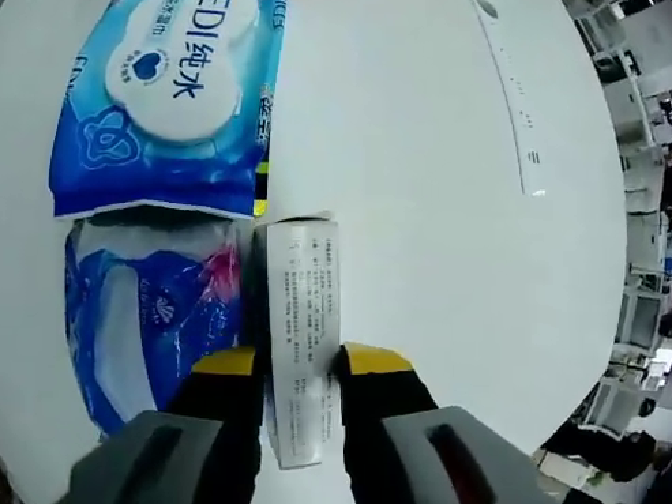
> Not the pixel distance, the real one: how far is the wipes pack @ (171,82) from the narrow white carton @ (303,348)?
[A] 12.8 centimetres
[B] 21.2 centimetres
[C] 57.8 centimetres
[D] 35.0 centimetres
A
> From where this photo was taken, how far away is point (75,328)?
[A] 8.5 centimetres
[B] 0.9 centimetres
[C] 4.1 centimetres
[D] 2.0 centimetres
A
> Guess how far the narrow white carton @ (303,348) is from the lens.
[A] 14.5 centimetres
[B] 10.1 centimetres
B
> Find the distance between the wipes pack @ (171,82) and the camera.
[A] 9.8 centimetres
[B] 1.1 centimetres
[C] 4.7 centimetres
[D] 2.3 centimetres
A
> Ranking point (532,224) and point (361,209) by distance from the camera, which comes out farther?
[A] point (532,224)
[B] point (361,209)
A
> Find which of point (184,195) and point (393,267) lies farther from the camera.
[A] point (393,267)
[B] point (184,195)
A
